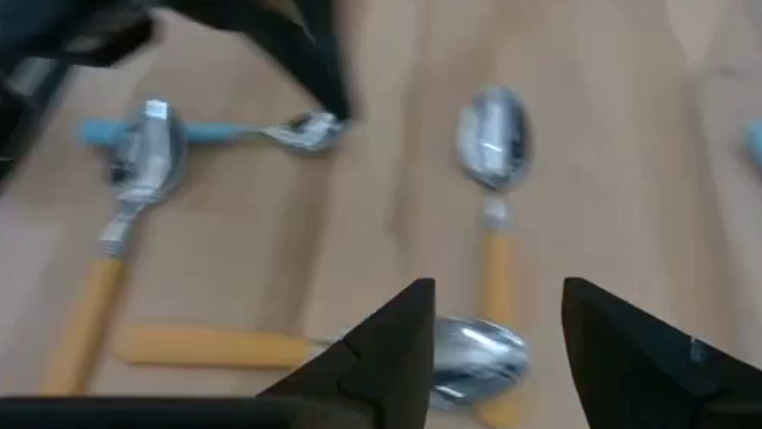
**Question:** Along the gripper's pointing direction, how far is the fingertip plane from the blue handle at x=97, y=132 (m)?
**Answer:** 0.188

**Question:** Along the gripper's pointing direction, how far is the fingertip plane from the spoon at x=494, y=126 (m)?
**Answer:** 0.184

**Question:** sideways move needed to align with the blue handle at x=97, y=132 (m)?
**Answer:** left 0.223

